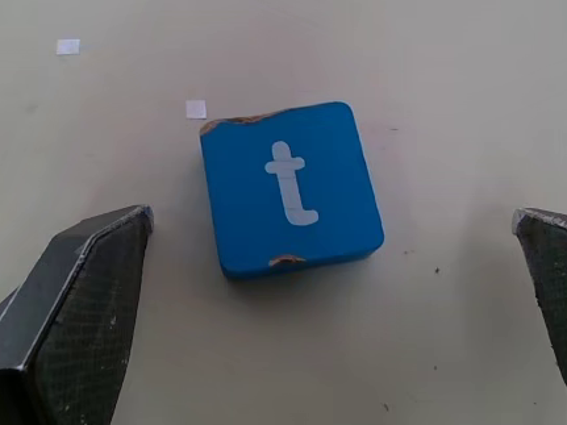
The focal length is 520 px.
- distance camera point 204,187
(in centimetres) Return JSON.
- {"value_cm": 10.6}
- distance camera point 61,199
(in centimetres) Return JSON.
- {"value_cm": 10.2}
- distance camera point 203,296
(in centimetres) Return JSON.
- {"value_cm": 9.8}
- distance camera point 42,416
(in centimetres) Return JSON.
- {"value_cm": 5.8}
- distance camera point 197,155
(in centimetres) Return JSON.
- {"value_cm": 10.9}
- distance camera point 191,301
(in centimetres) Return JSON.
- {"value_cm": 9.7}
